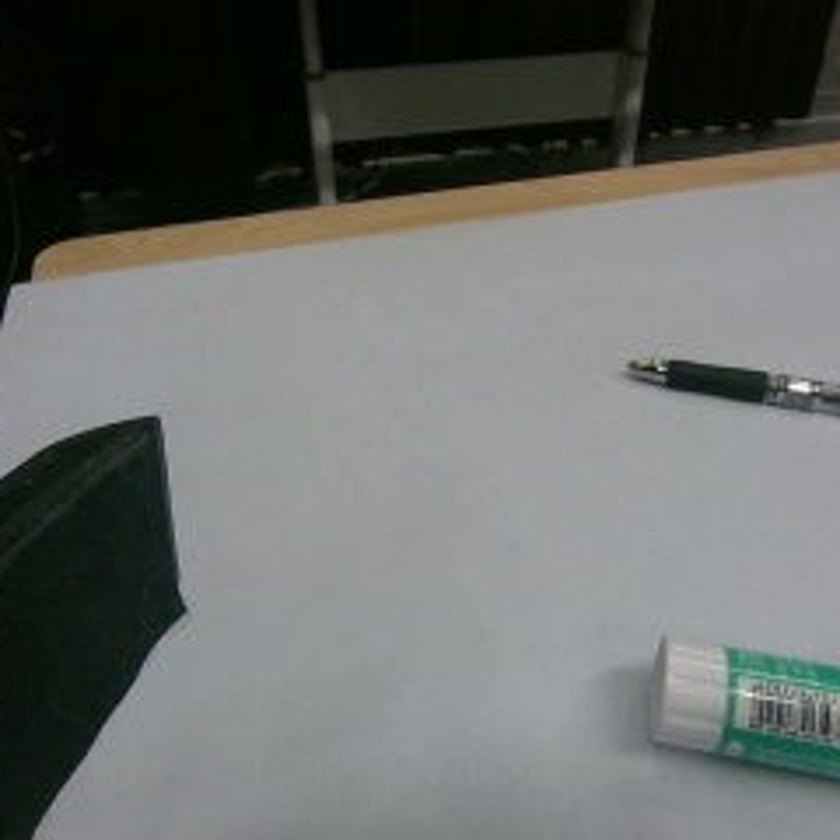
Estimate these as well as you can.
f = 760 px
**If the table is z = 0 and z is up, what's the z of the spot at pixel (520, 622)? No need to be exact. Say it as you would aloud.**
zero millimetres

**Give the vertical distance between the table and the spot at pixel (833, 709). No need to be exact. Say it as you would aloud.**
twenty-four millimetres

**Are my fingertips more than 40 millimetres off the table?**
yes

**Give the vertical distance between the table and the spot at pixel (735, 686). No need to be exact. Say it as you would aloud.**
twenty-five millimetres

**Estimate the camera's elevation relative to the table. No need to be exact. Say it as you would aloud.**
one hundred seventy-nine millimetres

